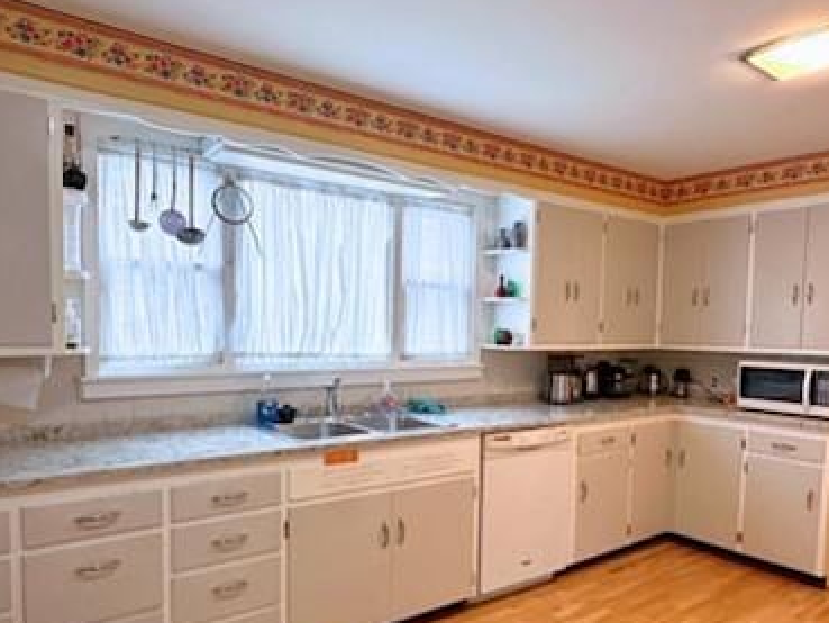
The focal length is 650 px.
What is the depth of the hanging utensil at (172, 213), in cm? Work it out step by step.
Edge pixels: (178, 157), (161, 231)
Real span: about 33.3 cm
Span in pixels = sqrt((178 - 161)^2 + (231 - 157)^2) = 76 px
Depth = focal length * real span / span in pixels = 650 * 33.3 / 76 = 284.8 cm
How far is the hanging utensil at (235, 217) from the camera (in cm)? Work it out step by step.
Edge pixels: (227, 173), (261, 256)
Real span: about 42.2 cm
Span in pixels = sqrt((261 - 227)^2 + (256 - 173)^2) = 90 px
Depth = focal length * real span / span in pixels = 650 * 42.2 / 90 = 304.8 cm
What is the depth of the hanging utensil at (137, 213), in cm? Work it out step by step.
Edge pixels: (135, 146), (143, 232)
Real span: about 37.1 cm
Span in pixels = sqrt((143 - 135)^2 + (232 - 146)^2) = 86 px
Depth = focal length * real span / span in pixels = 650 * 37.1 / 86 = 280.4 cm
